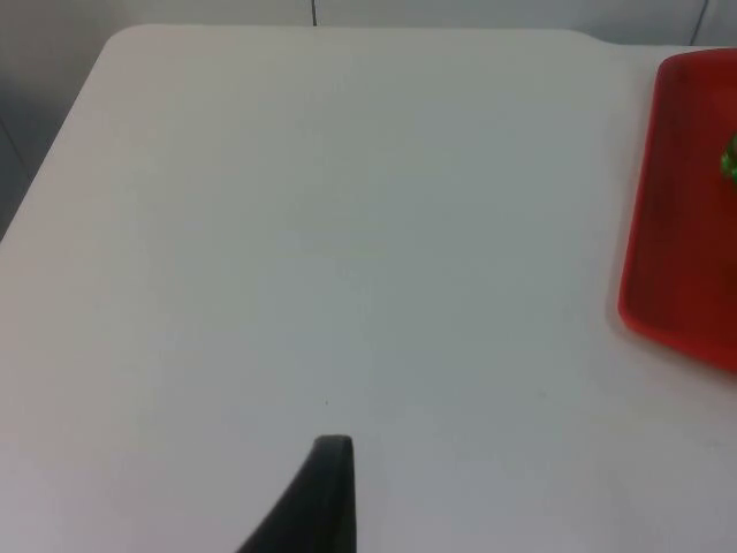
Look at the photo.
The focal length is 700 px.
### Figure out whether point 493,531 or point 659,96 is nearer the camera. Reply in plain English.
Of point 659,96 and point 493,531, the lower depth value goes to point 493,531.

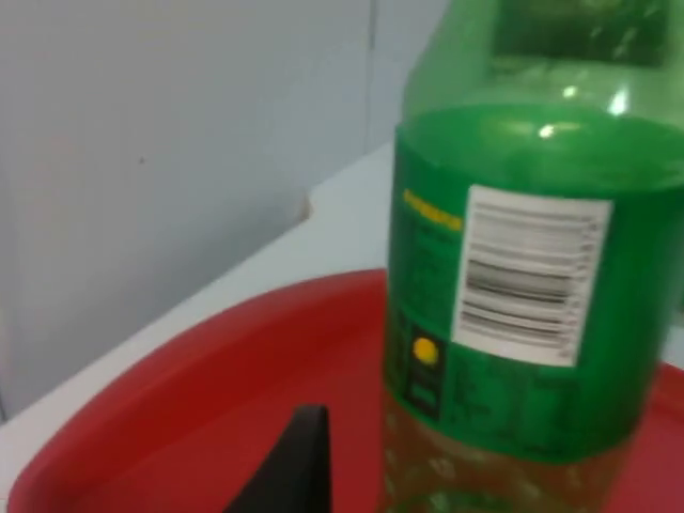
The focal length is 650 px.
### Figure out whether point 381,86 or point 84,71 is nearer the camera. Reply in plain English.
Of point 84,71 and point 381,86, the lower depth value goes to point 84,71.

